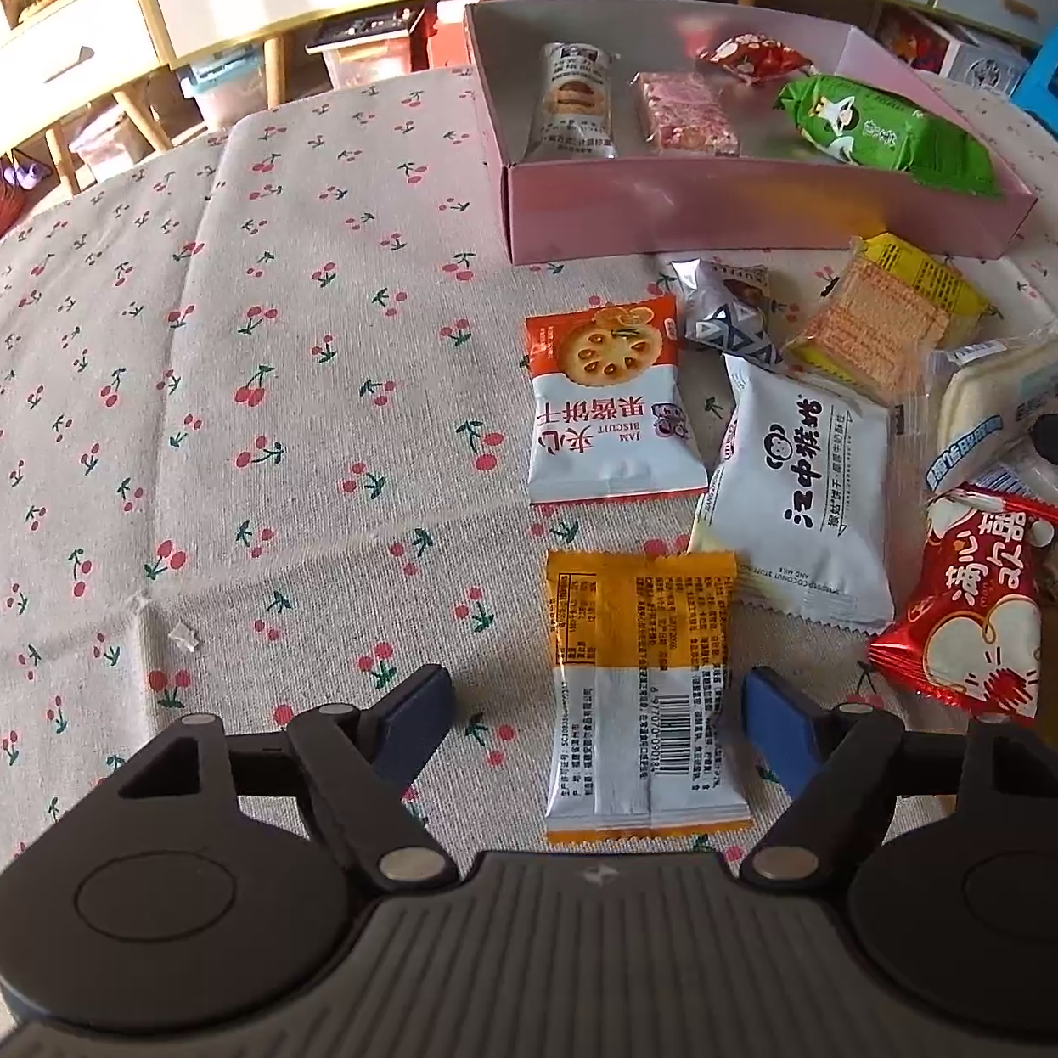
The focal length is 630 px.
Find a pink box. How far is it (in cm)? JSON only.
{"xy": [784, 198], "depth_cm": 20.7}
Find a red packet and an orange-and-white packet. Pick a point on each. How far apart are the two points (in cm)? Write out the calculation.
Red packet: pixel (964, 643), depth ≈ 14.5 cm
Orange-and-white packet: pixel (638, 627), depth ≈ 15.4 cm
Offset in the image plane ≈ 8.7 cm
Depth offset = 15.4 - 14.5 = 0.9 cm
Distance = sqrt(offset in the image plane^2 + depth offset^2) = sqrt(8.7^2 + 0.9^2) = 8.7 cm
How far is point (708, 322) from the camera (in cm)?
19.0
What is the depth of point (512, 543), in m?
0.173
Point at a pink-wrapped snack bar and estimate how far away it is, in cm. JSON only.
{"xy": [685, 117], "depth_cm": 22.8}
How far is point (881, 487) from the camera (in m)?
0.177
